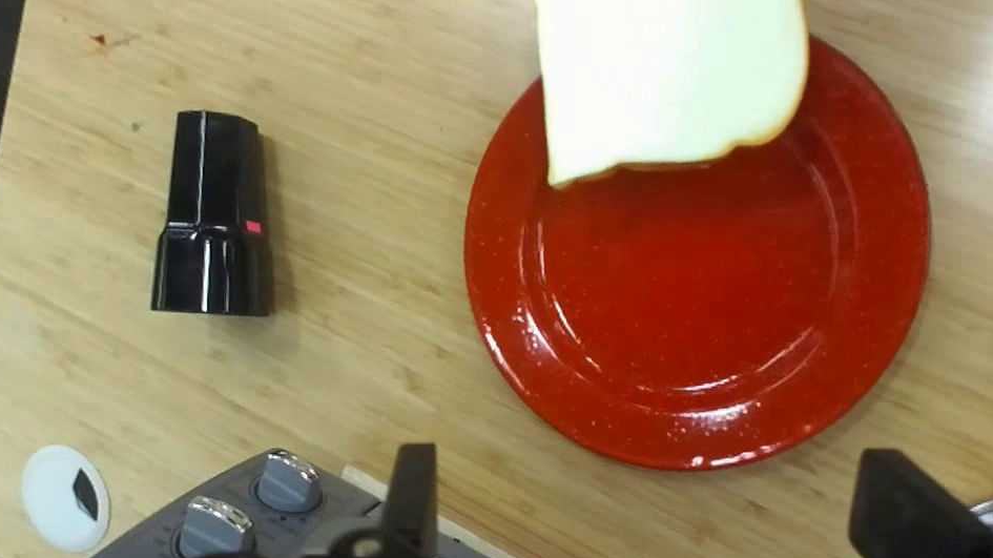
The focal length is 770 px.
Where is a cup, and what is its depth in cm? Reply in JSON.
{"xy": [211, 213], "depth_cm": 49.7}
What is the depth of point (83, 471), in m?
0.65
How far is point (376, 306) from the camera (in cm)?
53.3
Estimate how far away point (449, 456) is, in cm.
53.3
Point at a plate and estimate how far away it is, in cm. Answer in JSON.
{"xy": [698, 294], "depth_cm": 45.7}
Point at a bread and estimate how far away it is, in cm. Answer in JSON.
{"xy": [665, 73], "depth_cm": 38.8}
